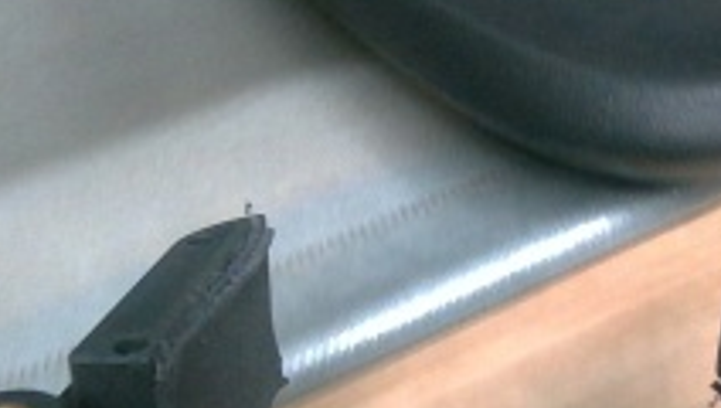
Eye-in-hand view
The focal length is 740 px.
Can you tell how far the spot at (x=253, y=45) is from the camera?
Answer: Depth: 19.5 cm.
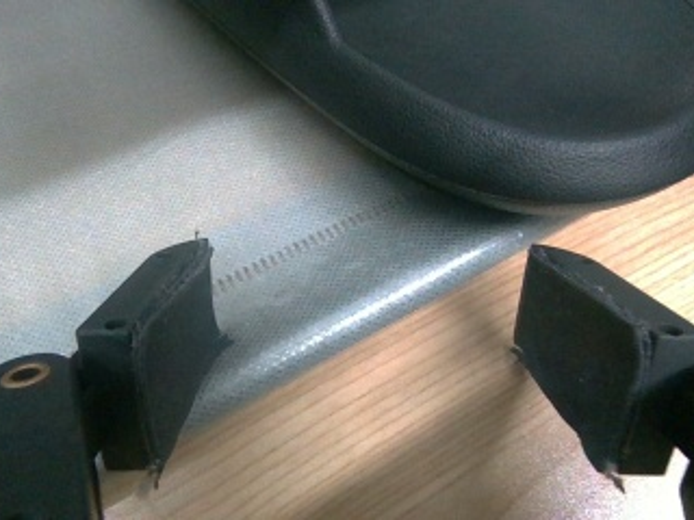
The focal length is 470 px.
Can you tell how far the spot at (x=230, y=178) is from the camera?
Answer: Depth: 12.7 cm.
